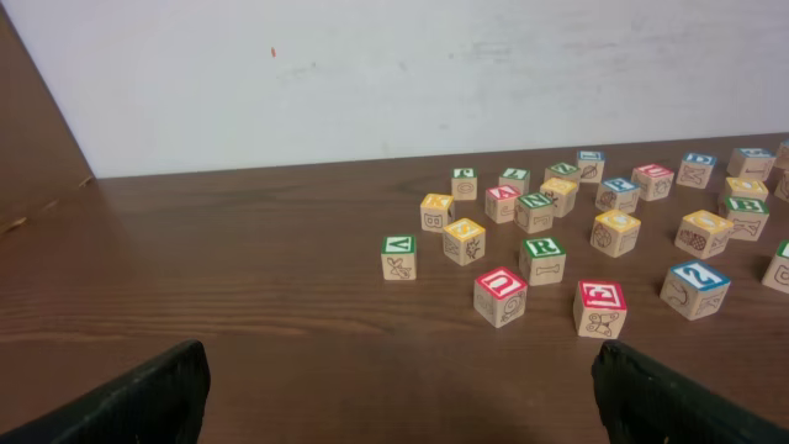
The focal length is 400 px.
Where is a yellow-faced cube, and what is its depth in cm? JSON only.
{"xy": [614, 230], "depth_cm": 36.3}
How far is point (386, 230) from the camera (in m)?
0.450
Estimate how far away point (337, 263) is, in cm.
40.6
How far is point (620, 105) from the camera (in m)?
0.572
